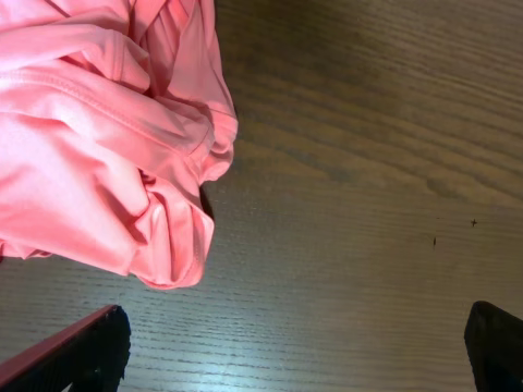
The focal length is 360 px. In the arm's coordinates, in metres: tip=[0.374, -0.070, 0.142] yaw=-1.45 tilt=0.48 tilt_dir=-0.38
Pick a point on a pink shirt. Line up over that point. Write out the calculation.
Pink shirt: at (87, 120)
Where the gripper would land: (234, 237)
Offset right in the picture ≈ -0.076 m
Offset up in the picture ≈ 0.068 m
Picture right, in the arm's axes = (cos(yaw), sin(yaw)) = (cos(-1.45), sin(-1.45)) = (0.121, -0.993)
Picture up, in the arm's axes = (-sin(yaw), cos(yaw)) = (0.993, 0.121)
Move = offset right * picture right + offset up * picture up = -0.076 * (0.121, -0.993) + 0.068 * (0.993, 0.121) = (0.058, 0.084) m
Target = tip + move = (0.374, -0.070) + (0.058, 0.084) = (0.432, 0.014) m
Length of the move = sqrt(0.058^2 + 0.084^2) = 0.102 m
Lined up to begin with (within 0.02 m)? 0.102 >= 0.02, so no
